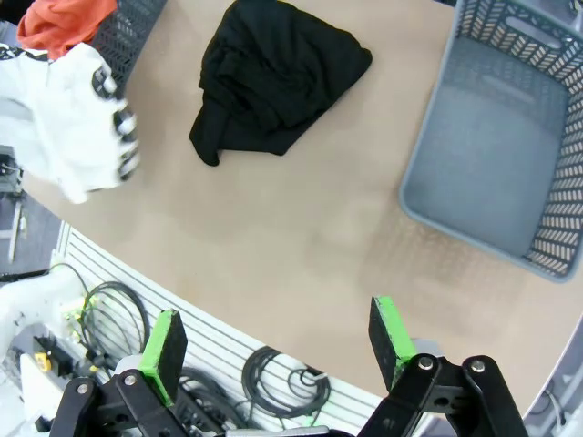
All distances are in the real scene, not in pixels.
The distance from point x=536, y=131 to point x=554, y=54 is 119 millimetres.
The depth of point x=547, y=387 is 1096 millimetres.
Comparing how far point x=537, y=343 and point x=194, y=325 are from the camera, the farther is point x=194, y=325.
